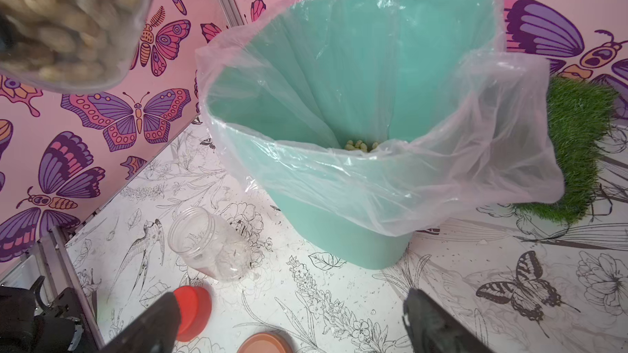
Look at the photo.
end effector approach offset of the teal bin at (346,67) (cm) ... 28.0
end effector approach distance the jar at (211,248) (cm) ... 16.8
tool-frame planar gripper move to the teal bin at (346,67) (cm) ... right 7.2, then up 6.7
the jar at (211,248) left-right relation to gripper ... left
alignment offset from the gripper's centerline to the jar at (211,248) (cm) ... left 10.7, then down 13.0
